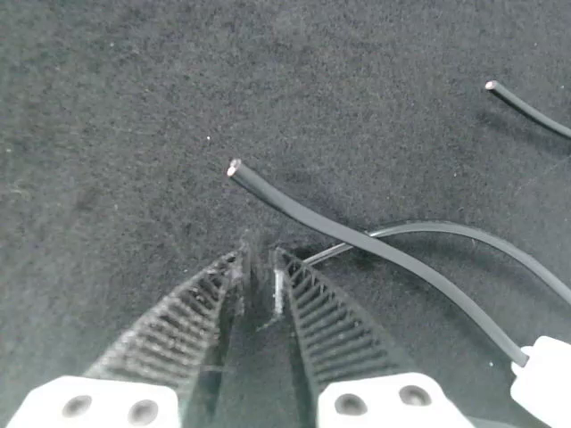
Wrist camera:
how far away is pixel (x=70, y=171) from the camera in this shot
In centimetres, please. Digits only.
12.5

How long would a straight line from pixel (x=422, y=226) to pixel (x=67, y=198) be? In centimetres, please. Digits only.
12.2

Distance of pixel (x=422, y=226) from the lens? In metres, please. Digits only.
0.152

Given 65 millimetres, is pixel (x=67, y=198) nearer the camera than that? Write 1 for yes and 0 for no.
0

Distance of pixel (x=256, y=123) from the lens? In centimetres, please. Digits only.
13.9

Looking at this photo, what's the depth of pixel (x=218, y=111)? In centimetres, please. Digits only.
13.6

